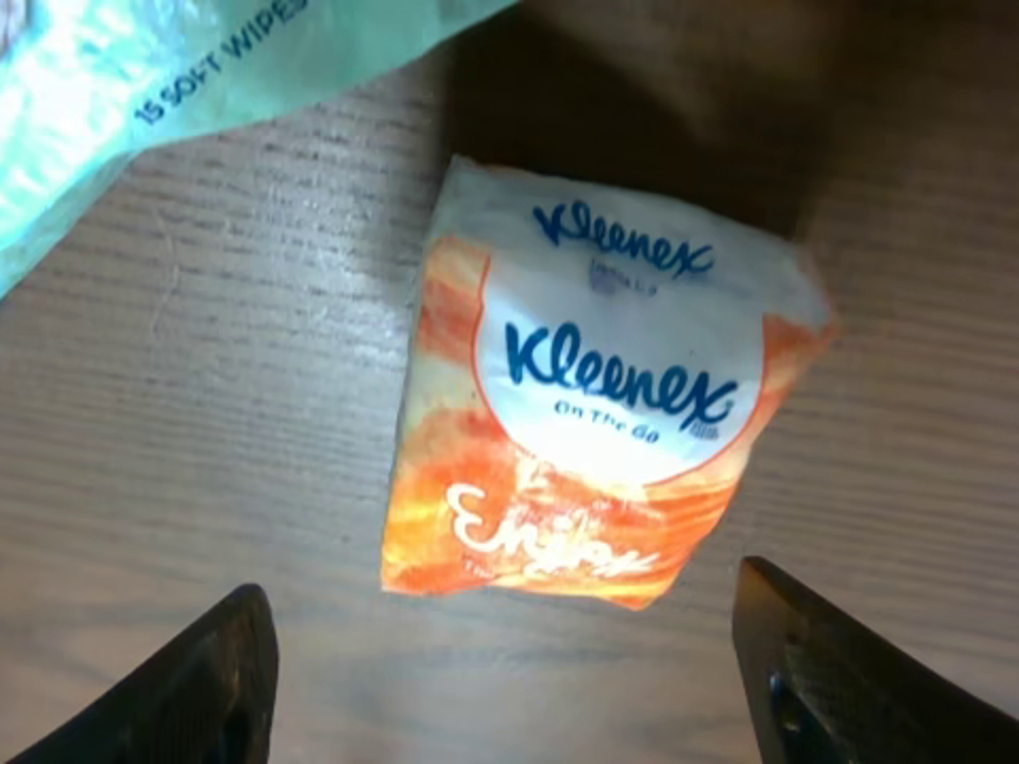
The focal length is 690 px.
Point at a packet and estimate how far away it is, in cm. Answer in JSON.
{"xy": [625, 327], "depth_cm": 8.2}
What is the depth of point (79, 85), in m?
0.068
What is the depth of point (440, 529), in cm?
10.3
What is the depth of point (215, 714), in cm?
8.1
